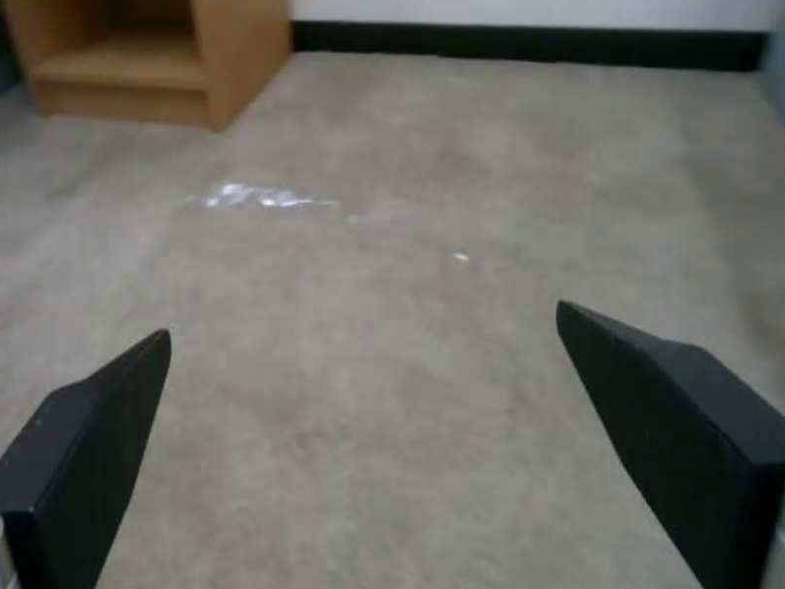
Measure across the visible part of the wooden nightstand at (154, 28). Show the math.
Actual size ≈ 49.6 cm
Edge pixels: (9, 28), (291, 28)
Size in pixels = 291 - 9 = 282 px
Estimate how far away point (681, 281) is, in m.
0.480
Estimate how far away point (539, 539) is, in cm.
32.5
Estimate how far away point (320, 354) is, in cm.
45.4
